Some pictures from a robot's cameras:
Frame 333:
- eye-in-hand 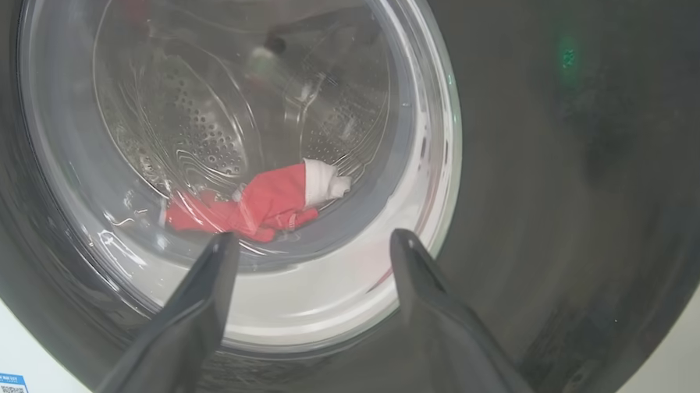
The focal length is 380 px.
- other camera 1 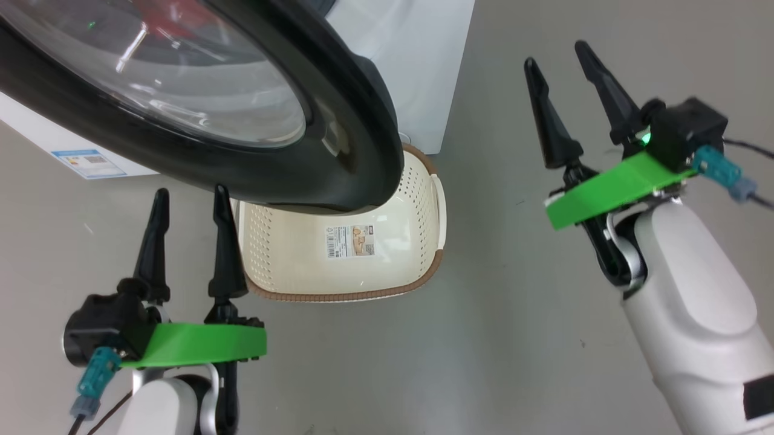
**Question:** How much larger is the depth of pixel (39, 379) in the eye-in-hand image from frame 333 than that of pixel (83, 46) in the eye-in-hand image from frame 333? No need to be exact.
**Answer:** 4 inches

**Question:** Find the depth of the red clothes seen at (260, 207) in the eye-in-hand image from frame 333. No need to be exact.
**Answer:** 16 inches

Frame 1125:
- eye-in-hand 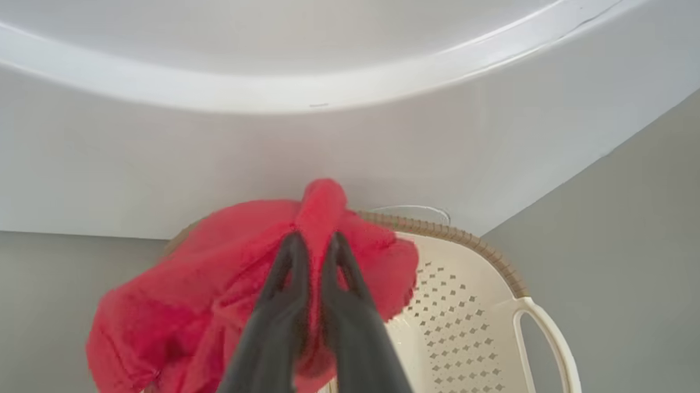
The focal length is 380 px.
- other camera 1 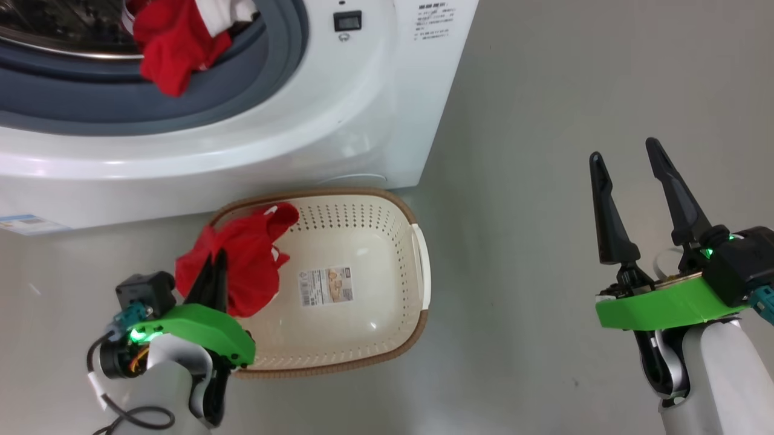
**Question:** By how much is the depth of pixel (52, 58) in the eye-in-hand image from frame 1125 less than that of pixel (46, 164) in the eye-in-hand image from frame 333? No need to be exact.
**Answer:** 4 inches

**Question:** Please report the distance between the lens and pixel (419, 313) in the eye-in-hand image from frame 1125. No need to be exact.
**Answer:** 14 inches

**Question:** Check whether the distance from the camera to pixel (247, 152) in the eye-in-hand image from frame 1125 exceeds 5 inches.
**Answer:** yep

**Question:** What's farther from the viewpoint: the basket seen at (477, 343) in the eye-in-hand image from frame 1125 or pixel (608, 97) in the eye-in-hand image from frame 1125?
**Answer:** the basket seen at (477, 343) in the eye-in-hand image from frame 1125

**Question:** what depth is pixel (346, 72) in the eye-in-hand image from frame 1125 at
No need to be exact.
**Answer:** 9 inches

